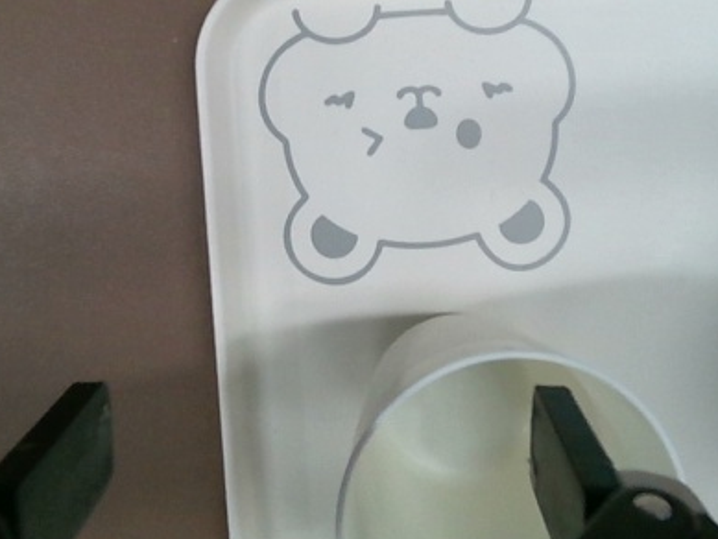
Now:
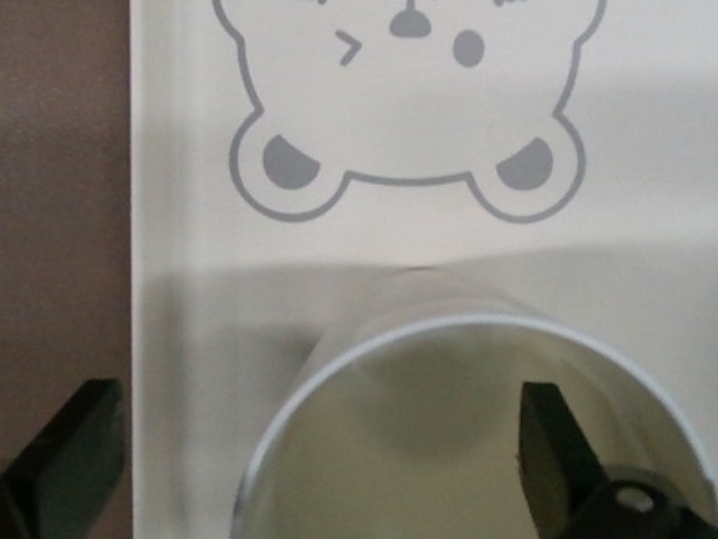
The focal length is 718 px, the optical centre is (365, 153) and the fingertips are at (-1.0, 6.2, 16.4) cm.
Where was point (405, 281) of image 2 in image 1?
[434, 326]
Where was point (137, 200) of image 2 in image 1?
[216, 279]
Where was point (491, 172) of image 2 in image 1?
[495, 231]
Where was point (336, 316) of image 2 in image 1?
[381, 359]
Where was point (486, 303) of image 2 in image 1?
[503, 343]
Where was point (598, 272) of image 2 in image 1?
[589, 305]
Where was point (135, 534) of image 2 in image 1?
out of view
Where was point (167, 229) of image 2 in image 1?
[239, 300]
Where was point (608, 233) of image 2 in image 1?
[593, 273]
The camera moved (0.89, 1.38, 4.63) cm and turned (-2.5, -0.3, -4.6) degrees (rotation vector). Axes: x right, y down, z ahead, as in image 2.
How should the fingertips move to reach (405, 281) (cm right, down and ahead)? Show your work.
Same point in image 1: (434, 326)
Lens distortion: small
With the camera's turn undone = (434, 326) rotated by (2.5, 0.3, 4.6) degrees = (424, 298)
Disparity in x = 424 - 405 = 19 px
Pixels from centre = 424 - 365 = 59 px
Depth = (focal length · move right - pixels from centre · move ahead) / disparity = (718 · 0.89 - 59 · 4.63) / 19 = (639.02 - 273.17) / 19 = 365.85 / 19 = 19.3 cm
Right of the camera = (x - centre x) · depth / focal length = (405 - 365) · 19.3 / 718 = 1.1 cm
Down from the camera = (y - centre y) · depth / focal length = (281 - 153) · 19.3 / 718 = 3.4 cm
From the fingertips = (right, down, depth) - fingertips = (1.1, 3.4, 19.3) - (-1.0, 6.2, 16.4) = (2.1, -2.8, 2.9) cm
Between the fingers? no
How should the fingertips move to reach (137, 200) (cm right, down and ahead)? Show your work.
Same point in image 1: (216, 279)
Lens distortion: small
With the camera's turn undone = (216, 279) rotated by (2.5, 0.3, 4.6) degrees = (213, 235)
Disparity in x = 213 - 137 = 76 px
Pixels from centre = 213 - 365 = -152 px
Depth = (focal length · move right - pixels from centre · move ahead) / disparity = (718 · 0.89 - (-152) · 4.63) / 76 = (639.02 - (-703.76)) / 76 = 1342.78 / 76 = 17.7 cm
Right of the camera = (x - centre x) · depth / focal length = (137 - 365) · 17.7 / 718 = -5.6 cm
Down from the camera = (y - centre y) · depth / focal length = (200 - 153) · 17.7 / 718 = 1.2 cm
From the fingertips = (right, down, depth) - fingertips = (-5.6, 1.2, 17.7) - (-1.0, 6.2, 16.4) = (-4.6, -5.0, 1.3) cm
Between the fingers? no
